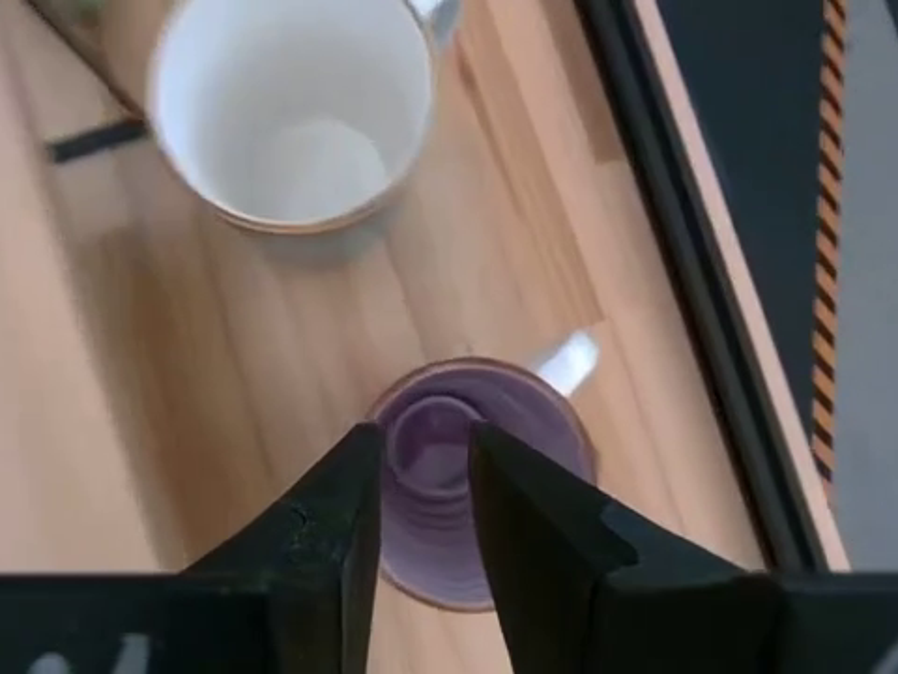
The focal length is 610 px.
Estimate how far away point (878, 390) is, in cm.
112.8
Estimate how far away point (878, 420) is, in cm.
112.8
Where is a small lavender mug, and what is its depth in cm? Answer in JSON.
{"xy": [466, 390], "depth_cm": 21.9}
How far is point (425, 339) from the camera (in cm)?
30.9
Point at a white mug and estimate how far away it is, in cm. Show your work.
Pixel: (292, 81)
Opposite edges: (150, 117), (431, 117)
Apparent size = 431 - 150 = 281 px
Actual size ≈ 8.9 cm
Depth = focal length * actual size / apparent size = 610 * 8.9 / 281 = 19.3 cm
